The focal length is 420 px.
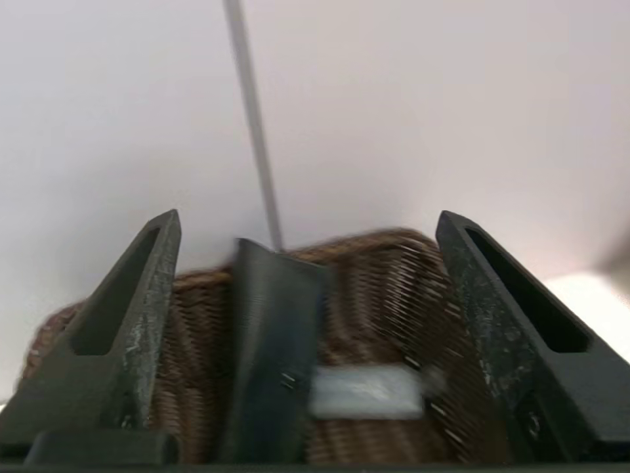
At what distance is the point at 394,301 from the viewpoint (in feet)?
1.15

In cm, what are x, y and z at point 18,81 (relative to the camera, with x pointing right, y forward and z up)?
(-16.1, 21.2, 8.4)

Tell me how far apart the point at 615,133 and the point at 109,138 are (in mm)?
360

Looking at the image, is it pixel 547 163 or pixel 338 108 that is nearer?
pixel 338 108

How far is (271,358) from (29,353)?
165 mm

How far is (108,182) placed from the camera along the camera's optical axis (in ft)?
0.85

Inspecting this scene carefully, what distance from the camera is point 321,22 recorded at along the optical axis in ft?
0.77

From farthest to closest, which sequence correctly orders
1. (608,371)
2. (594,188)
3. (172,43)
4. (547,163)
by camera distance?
(594,188), (547,163), (172,43), (608,371)

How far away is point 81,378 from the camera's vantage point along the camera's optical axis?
6.4cm

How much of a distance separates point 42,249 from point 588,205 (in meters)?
0.43

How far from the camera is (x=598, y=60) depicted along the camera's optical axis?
297mm

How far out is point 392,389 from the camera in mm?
321

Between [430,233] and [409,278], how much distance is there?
47 millimetres

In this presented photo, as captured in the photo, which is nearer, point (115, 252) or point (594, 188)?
point (115, 252)

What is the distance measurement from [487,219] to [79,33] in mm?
319

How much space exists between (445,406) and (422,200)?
0.485ft

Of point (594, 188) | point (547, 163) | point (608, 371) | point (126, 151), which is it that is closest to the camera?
point (608, 371)

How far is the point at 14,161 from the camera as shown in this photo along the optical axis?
9.27 inches

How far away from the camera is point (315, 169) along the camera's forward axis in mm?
292

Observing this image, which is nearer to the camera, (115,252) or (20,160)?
(20,160)

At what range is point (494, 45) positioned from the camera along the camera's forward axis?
0.27m

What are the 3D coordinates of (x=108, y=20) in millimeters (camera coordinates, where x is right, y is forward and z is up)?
(-107, 208, 113)

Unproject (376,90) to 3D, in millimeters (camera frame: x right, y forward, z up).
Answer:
(38, 269, 91)
